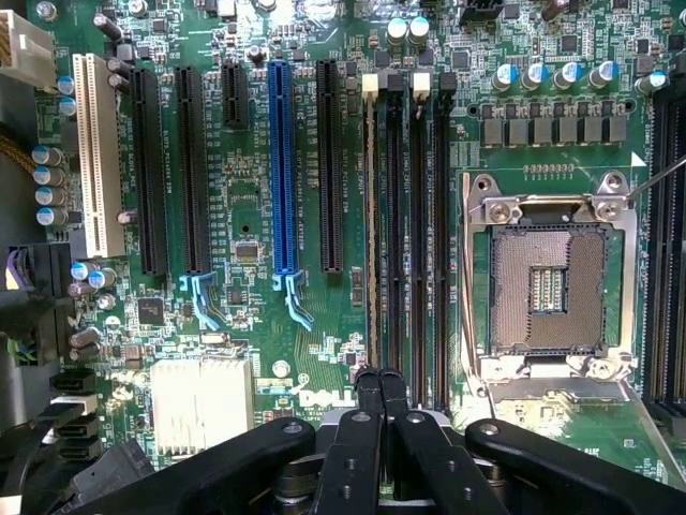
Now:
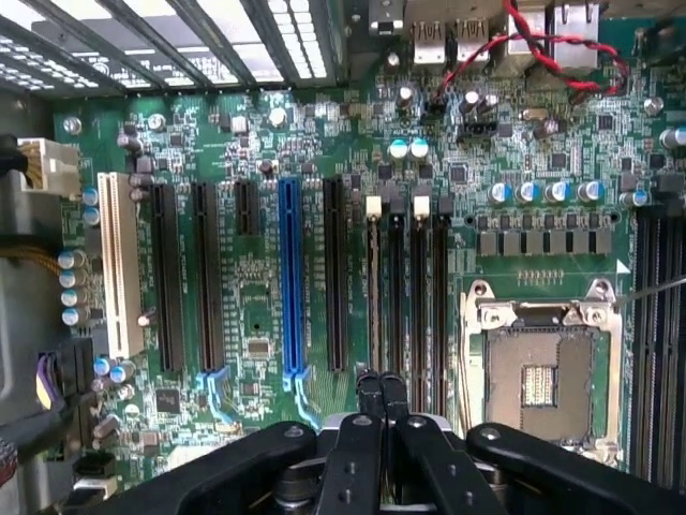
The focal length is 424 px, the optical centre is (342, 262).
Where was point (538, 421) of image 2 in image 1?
[547, 328]
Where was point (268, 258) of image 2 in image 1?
[258, 154]
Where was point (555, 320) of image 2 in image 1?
[565, 217]
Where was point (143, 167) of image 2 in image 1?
[123, 55]
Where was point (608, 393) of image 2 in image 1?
[622, 297]
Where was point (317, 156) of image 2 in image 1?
[310, 42]
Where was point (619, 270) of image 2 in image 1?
[633, 164]
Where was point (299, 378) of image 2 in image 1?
[290, 276]
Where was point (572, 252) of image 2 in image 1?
[584, 142]
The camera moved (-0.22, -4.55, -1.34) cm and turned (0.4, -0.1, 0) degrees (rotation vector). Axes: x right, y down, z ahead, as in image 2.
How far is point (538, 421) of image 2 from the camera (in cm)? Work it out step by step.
Match in image 1: (547, 328)
Lens distortion: small
Without the rotation = (547, 328) rotated by (-0.4, 0.1, 0) degrees = (548, 331)
Shift in y = 331 − 421 = -90 px
Pixels from centre = 331 − 262 = 69 px
Depth = (focal length × move down − pixels from centre × move ahead) ÷ shift = (424 × (-4.55) − 69 × (-1.34)) ÷ (-90) = (-1929.2 − (-92.46)) ÷ (-90) = -1836.74 ÷ (-90) = 20.4 cm
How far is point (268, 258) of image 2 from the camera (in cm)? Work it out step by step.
Match in image 1: (258, 154)
Lens distortion: small
Without the rotation = (258, 154) rotated by (-0.4, 0.1, 0) degrees = (259, 157)
Shift in y = 157 − 258 = -101 px
Pixels from centre = 157 − 262 = -105 px
Depth = (focal length × move down − pixels from centre × move ahead) ÷ shift = (424 × (-4.55) − (-105) × (-1.34)) ÷ (-101) = (-1929.2 − 140.7) ÷ (-101) = -2069.9 ÷ (-101) = 20.5 cm
